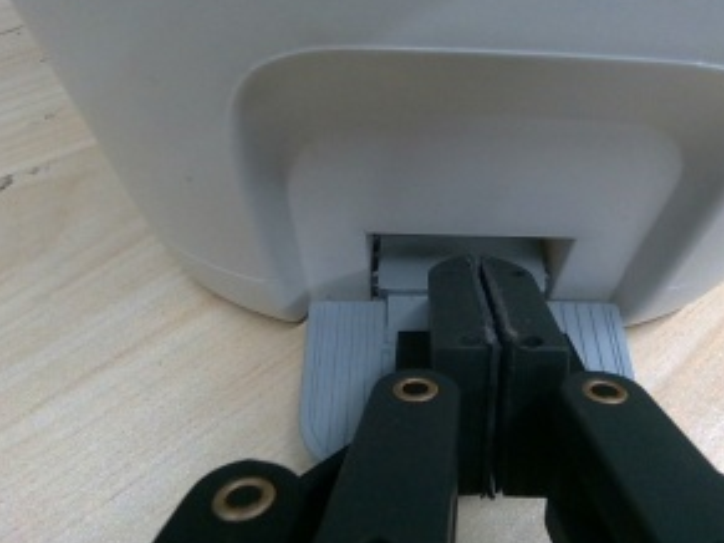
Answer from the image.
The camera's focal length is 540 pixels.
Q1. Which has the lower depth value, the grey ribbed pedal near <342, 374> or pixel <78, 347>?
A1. the grey ribbed pedal near <342, 374>

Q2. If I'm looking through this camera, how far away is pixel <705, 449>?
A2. 4.2 in

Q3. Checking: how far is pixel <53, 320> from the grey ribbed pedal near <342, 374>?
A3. 3.2 in

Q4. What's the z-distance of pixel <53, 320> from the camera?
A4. 5.3 in

